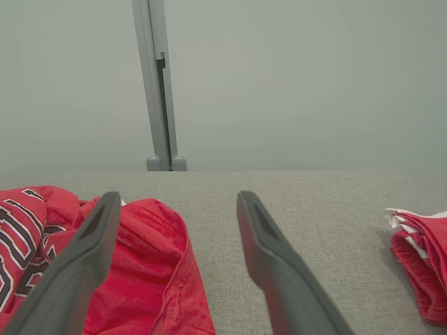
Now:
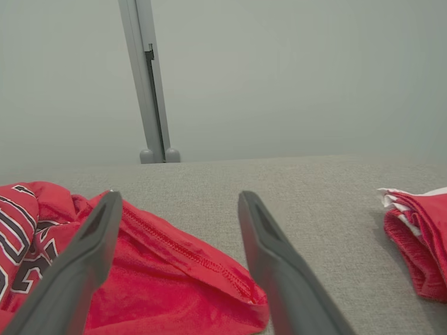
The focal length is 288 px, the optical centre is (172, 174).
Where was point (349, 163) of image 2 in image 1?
[357, 180]
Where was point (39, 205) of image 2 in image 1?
[47, 209]
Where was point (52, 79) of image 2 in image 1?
[63, 83]
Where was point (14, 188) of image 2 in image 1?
[24, 192]
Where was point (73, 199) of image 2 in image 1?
[80, 204]
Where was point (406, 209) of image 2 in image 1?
[414, 232]
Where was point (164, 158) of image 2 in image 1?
[171, 166]
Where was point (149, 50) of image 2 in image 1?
[161, 59]
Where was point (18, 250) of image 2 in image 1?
[24, 255]
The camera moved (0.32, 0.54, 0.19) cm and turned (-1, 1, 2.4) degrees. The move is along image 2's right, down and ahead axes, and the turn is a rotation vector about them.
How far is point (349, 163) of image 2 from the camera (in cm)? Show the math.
Same point in image 1: (357, 180)
Lens distortion: small
Corrected for the turn = (357, 180) rotated by (1, -1, -2.4) degrees = (350, 167)
Parallax in y = 167 - 163 = 4 px, too small to triangulate
Estimated depth: about 39.6 cm
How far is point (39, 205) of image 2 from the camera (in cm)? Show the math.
Same point in image 1: (47, 209)
Lens distortion: small
Corrected for the turn = (47, 209) rotated by (1, -1, -2.4) degrees = (43, 209)
Parallax in x = 43 - 39 = 4 px, too small to triangulate
Estimated depth: about 29.6 cm
